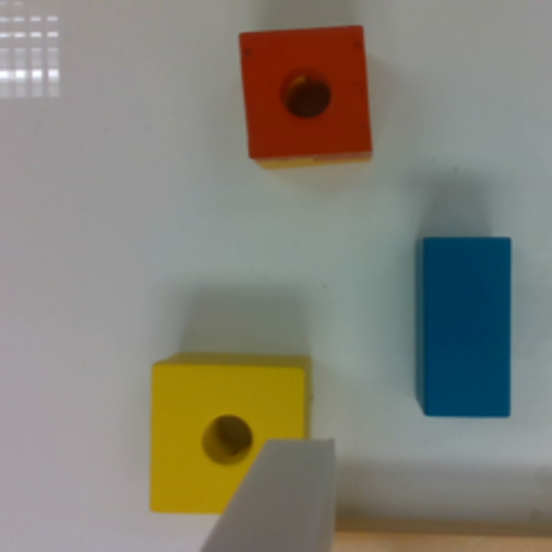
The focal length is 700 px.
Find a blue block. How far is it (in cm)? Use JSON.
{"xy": [463, 272], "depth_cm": 23.0}
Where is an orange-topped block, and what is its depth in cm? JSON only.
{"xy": [304, 74], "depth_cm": 23.4}
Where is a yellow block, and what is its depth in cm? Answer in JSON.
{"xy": [221, 405], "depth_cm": 23.1}
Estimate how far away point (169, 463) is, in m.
0.232
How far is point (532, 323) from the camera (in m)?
0.259
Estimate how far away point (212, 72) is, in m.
0.255
